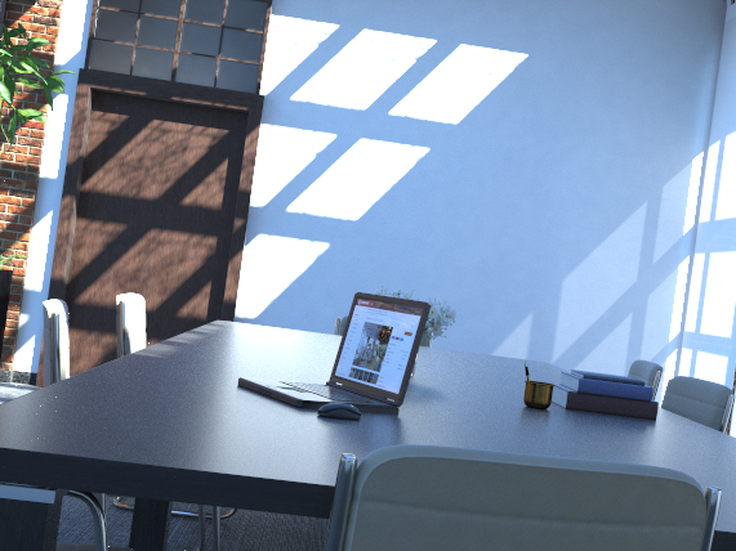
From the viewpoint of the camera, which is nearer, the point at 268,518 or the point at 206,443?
the point at 206,443

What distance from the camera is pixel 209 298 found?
29.5ft

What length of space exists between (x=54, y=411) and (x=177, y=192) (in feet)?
22.8

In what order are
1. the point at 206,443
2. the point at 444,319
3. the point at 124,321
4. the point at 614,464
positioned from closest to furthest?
the point at 614,464
the point at 206,443
the point at 444,319
the point at 124,321

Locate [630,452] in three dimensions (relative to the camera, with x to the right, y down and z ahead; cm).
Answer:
(61, 41, 262)

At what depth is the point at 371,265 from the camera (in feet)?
29.4

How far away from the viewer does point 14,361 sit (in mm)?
8879

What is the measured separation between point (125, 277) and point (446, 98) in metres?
2.86

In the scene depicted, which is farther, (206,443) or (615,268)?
(615,268)

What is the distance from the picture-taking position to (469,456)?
1.47 metres

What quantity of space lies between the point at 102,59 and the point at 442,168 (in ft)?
8.94

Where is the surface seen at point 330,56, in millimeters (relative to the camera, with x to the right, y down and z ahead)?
(-287, -1714, 8958)

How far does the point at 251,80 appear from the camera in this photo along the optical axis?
8.89m

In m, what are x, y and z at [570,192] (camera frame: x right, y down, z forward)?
(1.61, -0.66, 9.02)

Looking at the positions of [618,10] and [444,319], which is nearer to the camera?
[444,319]

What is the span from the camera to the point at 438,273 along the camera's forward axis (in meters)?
8.98

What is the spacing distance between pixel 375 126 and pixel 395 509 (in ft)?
25.1

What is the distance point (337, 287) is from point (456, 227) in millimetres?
1056

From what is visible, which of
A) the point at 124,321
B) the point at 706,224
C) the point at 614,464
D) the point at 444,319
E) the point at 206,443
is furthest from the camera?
the point at 706,224

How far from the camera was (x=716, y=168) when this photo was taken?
343 inches

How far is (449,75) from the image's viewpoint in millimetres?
8988

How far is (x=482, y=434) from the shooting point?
2.60 meters

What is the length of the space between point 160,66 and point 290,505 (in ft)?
24.8
